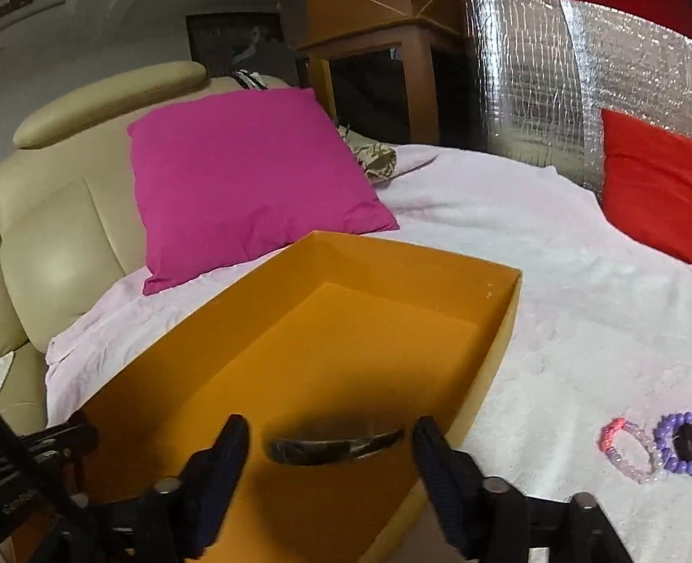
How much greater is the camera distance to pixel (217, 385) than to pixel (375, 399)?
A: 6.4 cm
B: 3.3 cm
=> B
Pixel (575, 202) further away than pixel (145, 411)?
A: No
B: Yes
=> B
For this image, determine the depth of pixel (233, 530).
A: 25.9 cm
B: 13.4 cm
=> B
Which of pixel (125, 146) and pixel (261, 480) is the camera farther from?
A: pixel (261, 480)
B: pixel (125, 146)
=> B
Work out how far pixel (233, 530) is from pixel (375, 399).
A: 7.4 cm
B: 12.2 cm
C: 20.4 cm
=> B
